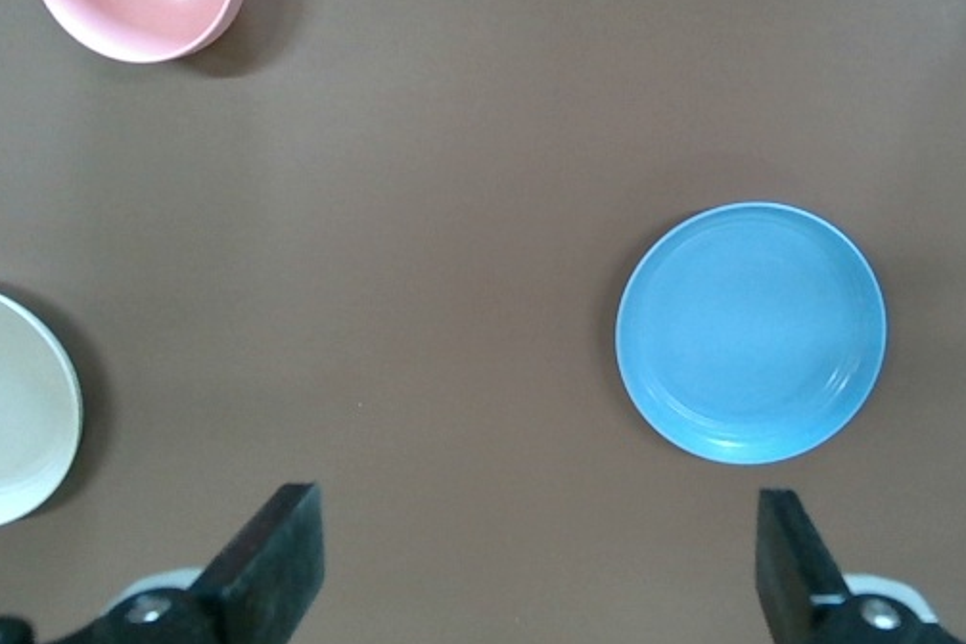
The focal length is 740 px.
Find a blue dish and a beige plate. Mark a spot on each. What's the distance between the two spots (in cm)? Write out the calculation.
Blue dish: pixel (752, 332), depth ≈ 56.4 cm
Beige plate: pixel (10, 436), depth ≈ 57.0 cm
Offset across the image ≈ 57.9 cm
Depth offset = 57.0 - 56.4 = 0.6 cm
Total distance = sqrt(offset across the image^2 + depth offset^2) = sqrt(57.9^2 + 0.6^2) = 57.9 cm
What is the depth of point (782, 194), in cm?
55.3
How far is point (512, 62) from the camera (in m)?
0.540
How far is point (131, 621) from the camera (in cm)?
10.1
